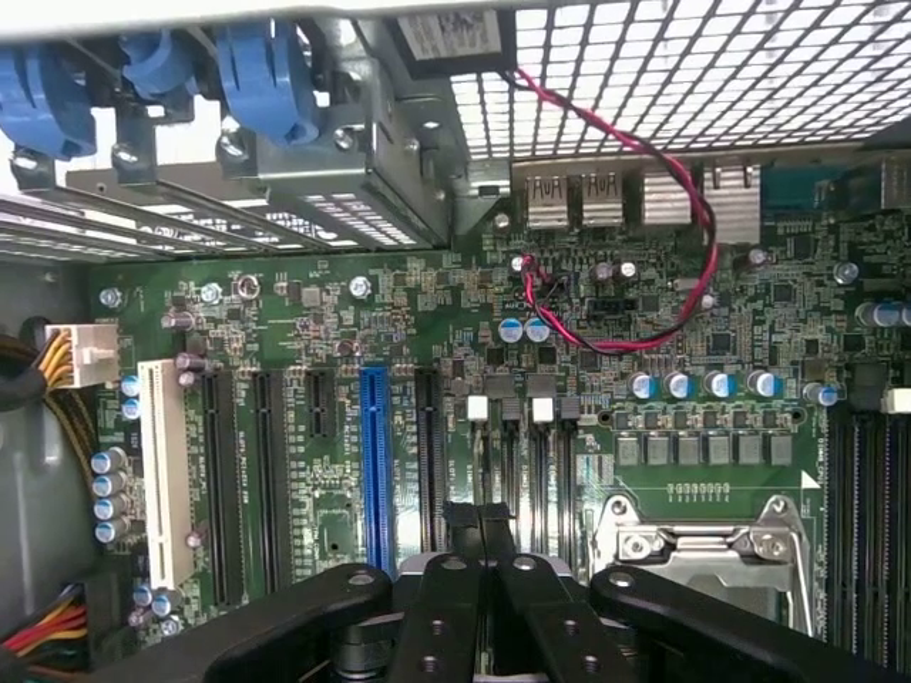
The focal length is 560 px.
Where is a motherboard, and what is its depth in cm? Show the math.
Position in the image: (330, 399)
Opposite edges: (99, 403), (879, 407)
Span in pixels = √((879 − 99)² + (407 − 403)²) = 780 px
True span ≈ 28.2 cm
Distance = focal length × true span ÷ span in pixels = 560 × 28.2 ÷ 780 = 20.2 cm
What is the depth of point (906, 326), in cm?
19.2
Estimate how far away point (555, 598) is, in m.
0.094
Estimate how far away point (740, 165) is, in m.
0.166
